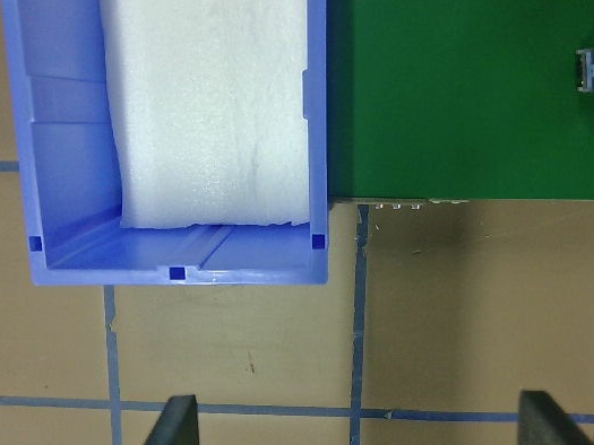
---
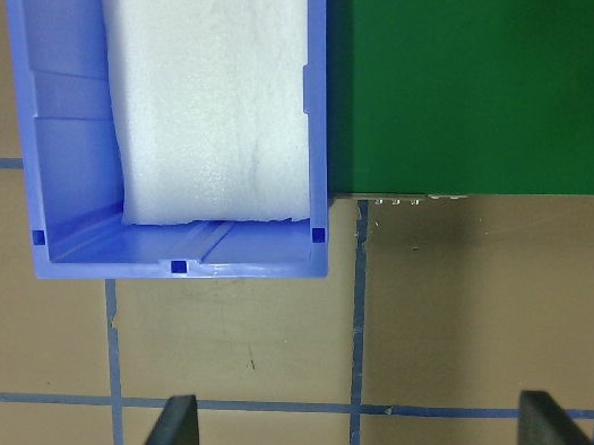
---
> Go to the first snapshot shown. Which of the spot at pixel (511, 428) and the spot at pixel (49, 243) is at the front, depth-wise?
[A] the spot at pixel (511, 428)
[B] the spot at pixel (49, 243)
B
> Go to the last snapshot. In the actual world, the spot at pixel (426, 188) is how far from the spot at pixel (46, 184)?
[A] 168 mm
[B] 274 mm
B
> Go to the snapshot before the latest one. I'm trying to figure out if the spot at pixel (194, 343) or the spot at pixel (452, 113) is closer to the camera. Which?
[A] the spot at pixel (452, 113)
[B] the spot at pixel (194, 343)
A
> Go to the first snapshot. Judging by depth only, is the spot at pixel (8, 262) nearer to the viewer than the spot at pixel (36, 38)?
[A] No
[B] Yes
A
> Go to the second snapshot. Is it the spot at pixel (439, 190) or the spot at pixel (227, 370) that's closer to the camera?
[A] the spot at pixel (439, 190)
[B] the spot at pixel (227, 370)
A
